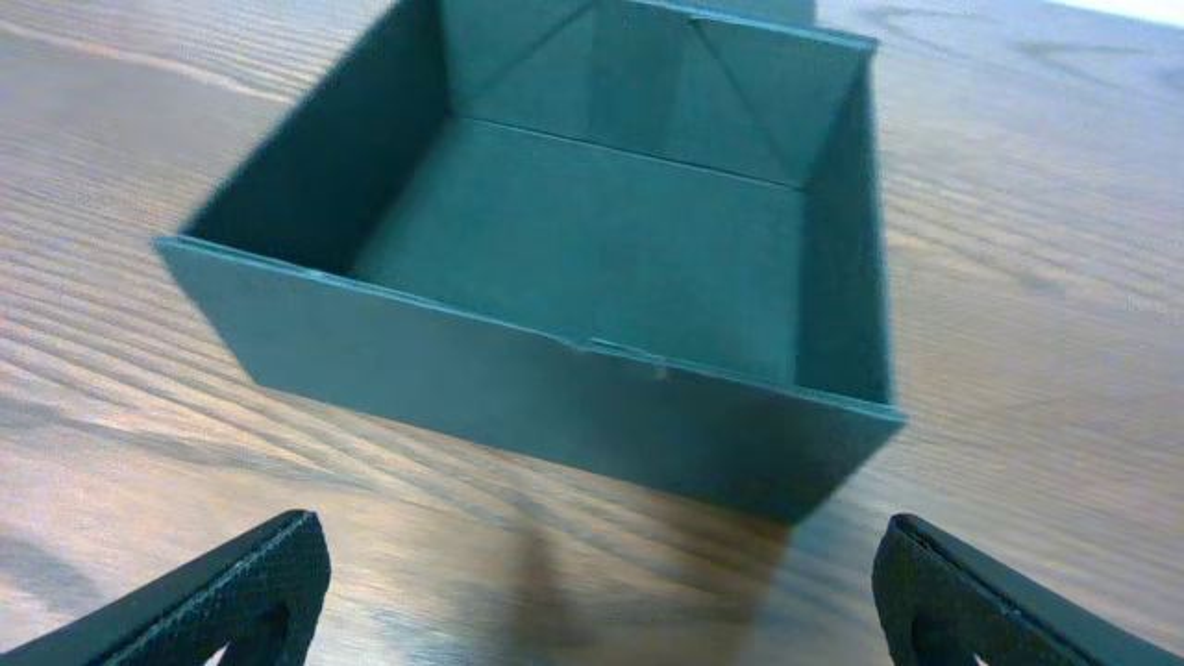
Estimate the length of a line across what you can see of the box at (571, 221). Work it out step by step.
Actual size ~ 19.7 cm
Edge pixels: (258, 151), (882, 292)
Apparent size = sqrt((882 - 258)**2 + (292 - 151)**2) = 640 px
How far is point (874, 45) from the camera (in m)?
0.246
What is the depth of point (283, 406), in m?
0.221
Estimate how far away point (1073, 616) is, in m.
0.062
